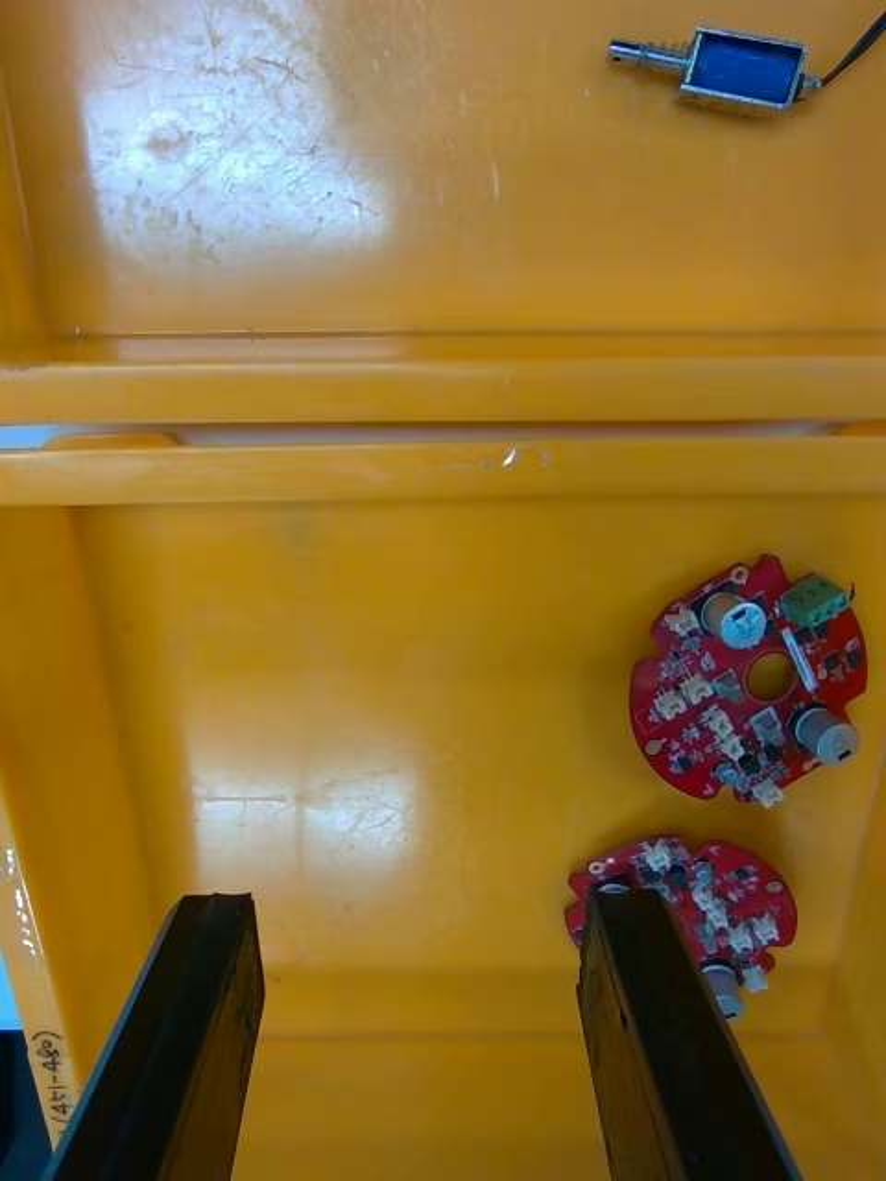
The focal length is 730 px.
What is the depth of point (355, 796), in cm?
29.3
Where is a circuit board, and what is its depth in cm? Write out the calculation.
Location: (696, 715)
Endpoints: (683, 790), (803, 578)
Size in the image = sqrt((803 - 683)**2 + (790 - 578)**2) = 244 px
True size ~ 8.9 cm
Depth = focal length * true size / size in the image = 730 * 8.9 / 244 = 26.6 cm
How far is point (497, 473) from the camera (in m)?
0.184
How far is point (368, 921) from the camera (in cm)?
31.5
